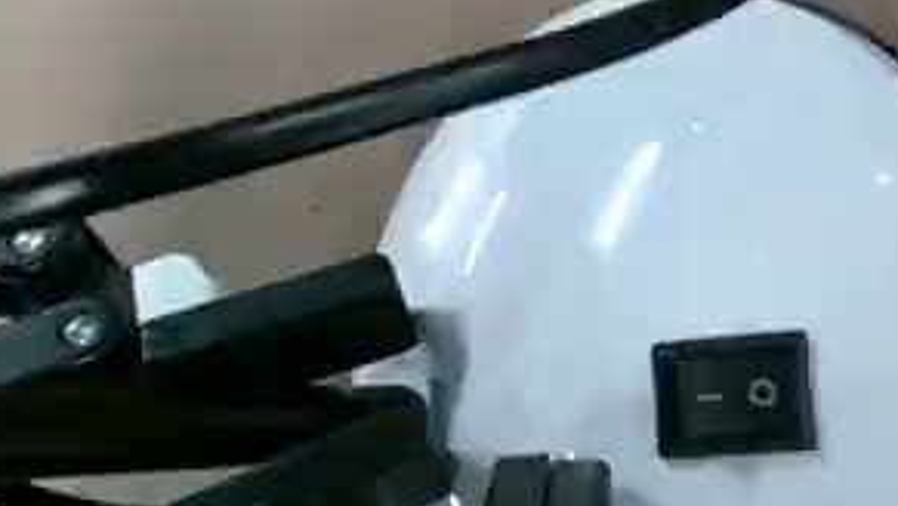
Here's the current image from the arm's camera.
The physical width of the small black switch comes out to 1.6 cm.
The small black switch lies at roughly 17.2 cm from the camera.
